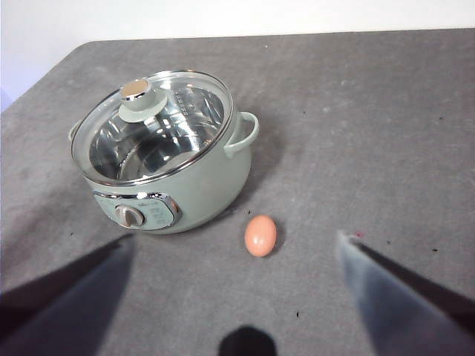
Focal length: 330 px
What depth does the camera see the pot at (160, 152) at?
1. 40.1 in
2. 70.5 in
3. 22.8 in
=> 3
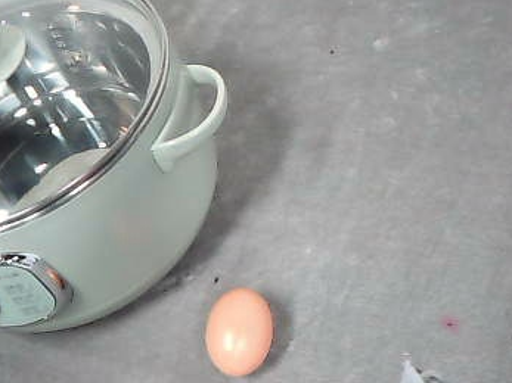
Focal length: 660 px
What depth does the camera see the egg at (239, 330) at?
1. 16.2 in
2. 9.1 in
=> 1
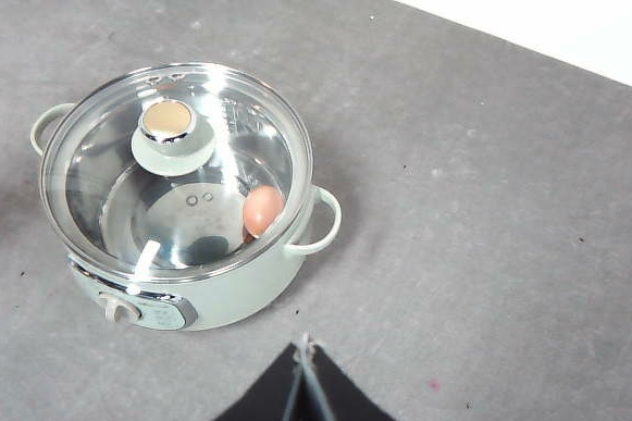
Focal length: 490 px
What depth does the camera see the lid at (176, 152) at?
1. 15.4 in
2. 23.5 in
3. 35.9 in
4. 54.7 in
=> 1
